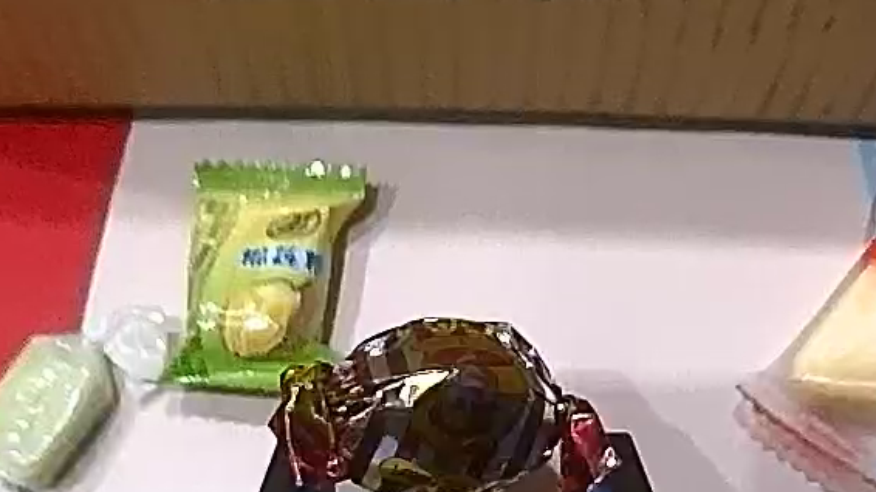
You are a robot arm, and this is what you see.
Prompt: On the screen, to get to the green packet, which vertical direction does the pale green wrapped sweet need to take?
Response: Up

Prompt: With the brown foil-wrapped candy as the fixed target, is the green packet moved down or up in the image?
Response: Down

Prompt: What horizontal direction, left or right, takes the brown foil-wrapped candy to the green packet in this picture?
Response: Left

